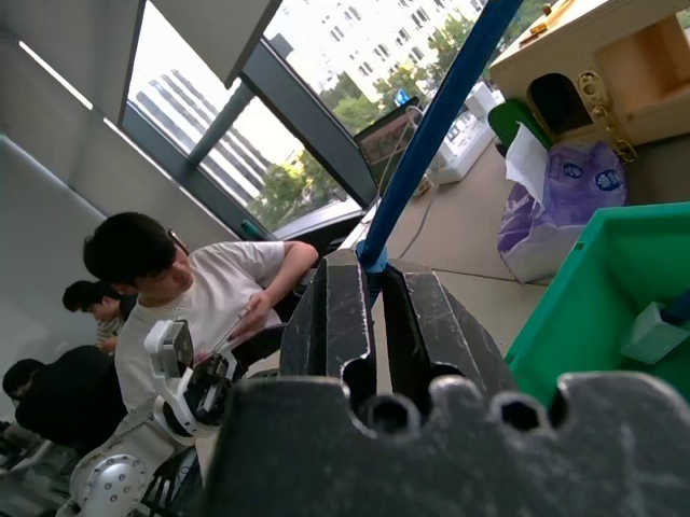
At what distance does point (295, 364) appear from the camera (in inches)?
3.00

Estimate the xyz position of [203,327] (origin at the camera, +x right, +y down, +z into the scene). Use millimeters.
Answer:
(-317, 168, 1027)

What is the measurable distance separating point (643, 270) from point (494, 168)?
1.291ft

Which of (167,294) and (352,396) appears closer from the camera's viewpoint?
(352,396)

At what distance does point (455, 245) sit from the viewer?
1.808 ft

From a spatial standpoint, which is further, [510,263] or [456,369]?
[510,263]

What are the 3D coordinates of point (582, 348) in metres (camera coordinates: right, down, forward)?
(0.156, 0.057, 0.262)

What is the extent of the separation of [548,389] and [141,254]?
0.863 metres

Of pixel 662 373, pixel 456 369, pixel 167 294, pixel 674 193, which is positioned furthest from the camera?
pixel 167 294

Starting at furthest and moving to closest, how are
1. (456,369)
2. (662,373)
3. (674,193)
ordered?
(674,193)
(662,373)
(456,369)

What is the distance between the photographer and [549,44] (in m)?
0.387

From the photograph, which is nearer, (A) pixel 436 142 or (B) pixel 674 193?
(A) pixel 436 142

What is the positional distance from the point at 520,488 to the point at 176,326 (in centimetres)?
40.7

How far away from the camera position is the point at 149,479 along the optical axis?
0.440m

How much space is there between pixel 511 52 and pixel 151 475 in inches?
22.76

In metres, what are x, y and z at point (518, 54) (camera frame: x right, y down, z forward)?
(0.182, -0.203, 0.414)

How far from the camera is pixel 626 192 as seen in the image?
1.175 ft

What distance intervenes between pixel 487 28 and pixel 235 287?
105.3 cm

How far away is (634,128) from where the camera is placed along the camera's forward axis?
392 mm

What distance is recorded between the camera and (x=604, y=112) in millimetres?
398

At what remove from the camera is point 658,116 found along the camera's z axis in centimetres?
37.0

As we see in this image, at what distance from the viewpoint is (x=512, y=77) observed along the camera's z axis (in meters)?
0.440
